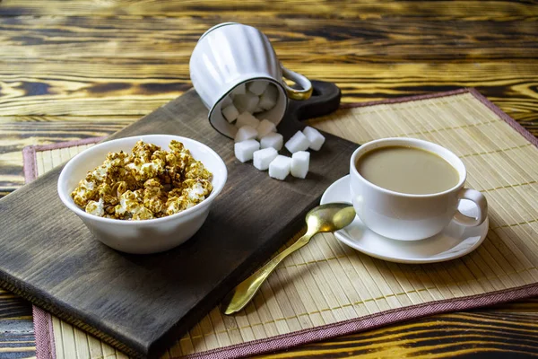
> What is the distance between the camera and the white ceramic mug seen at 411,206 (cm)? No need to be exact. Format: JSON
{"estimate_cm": 78}
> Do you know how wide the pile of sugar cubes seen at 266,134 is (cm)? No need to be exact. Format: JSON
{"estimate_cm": 8}
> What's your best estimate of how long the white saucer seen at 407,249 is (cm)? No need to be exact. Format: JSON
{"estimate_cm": 14}
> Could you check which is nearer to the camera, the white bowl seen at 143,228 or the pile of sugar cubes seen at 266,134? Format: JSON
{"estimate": "white bowl"}
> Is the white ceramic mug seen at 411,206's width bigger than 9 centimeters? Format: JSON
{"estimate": true}
